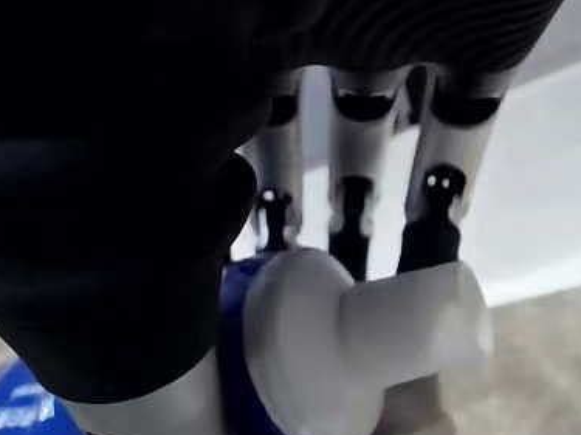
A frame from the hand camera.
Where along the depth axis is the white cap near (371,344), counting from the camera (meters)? 0.083 m
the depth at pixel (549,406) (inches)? 2.9 in
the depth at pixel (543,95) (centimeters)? 35.9 cm
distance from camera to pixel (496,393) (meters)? 0.083 m
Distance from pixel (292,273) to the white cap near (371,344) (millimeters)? 20 mm
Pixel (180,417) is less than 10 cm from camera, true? yes
